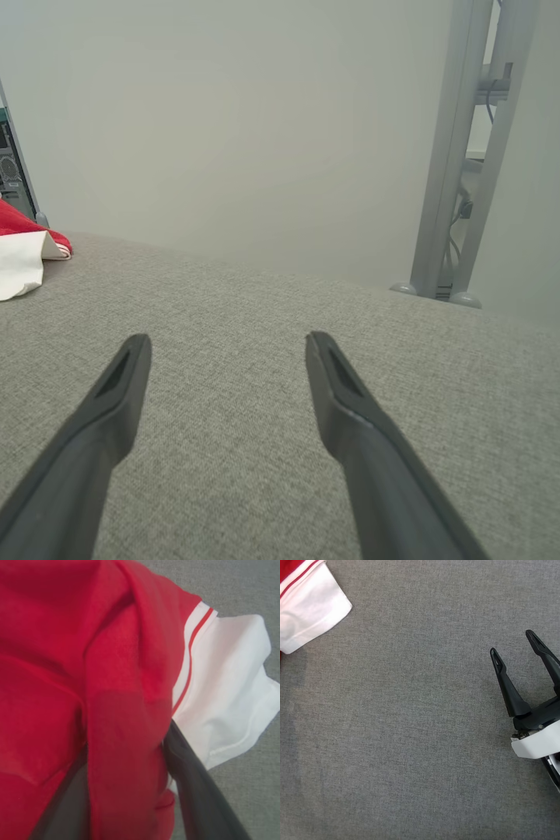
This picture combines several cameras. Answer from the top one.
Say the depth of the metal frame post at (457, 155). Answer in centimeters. Roughly 47.8 centimeters.
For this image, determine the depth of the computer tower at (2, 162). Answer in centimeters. It's roughly 131.0 centimeters from the lens.
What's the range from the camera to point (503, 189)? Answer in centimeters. 47.1 centimeters.
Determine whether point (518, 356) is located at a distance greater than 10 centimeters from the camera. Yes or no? Yes
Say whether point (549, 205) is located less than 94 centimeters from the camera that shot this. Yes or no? Yes
